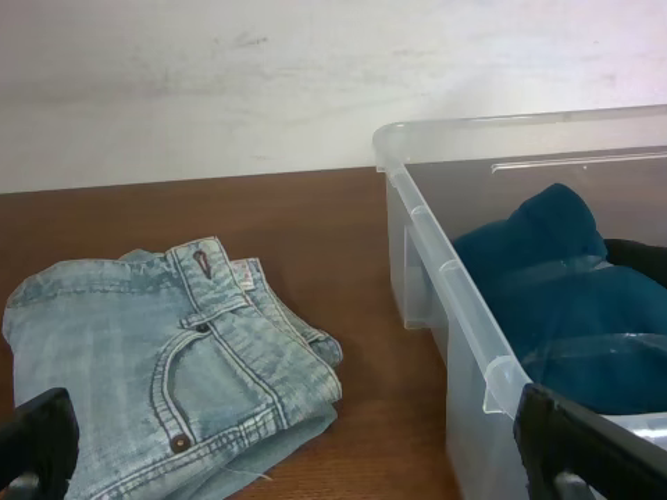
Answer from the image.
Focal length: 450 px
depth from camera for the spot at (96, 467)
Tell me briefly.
Looking through the camera, the spot at (96, 467) is about 204 mm away.

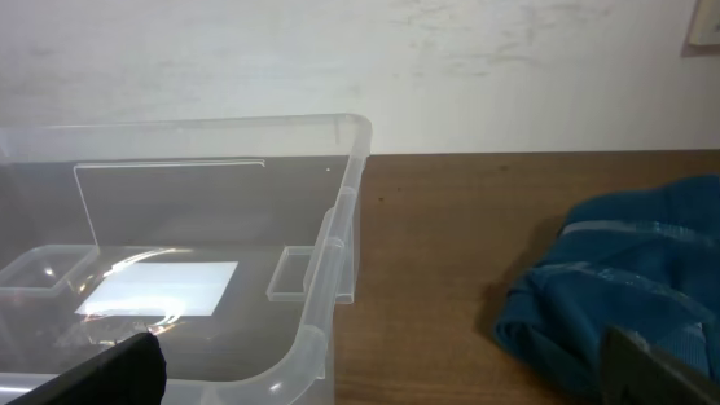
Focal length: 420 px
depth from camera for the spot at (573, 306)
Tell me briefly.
Looking through the camera, the spot at (573, 306) is about 261 mm away.

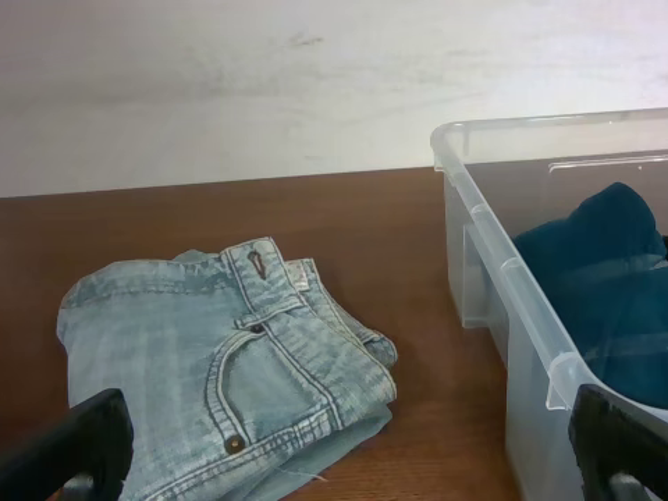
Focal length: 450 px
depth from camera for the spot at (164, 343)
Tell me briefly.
Looking through the camera, the spot at (164, 343) is about 311 mm away.

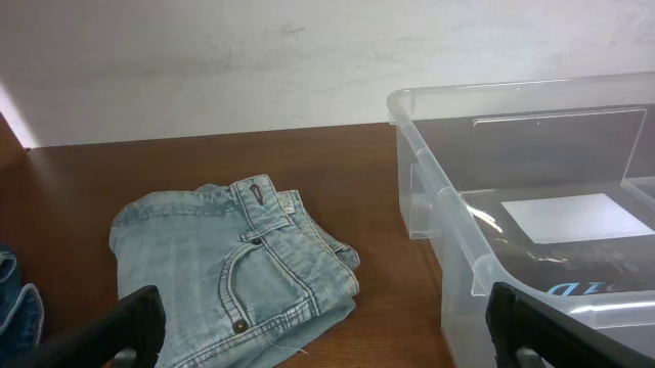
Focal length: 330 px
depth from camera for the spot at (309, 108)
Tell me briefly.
Looking through the camera, the spot at (309, 108) is about 603 mm away.

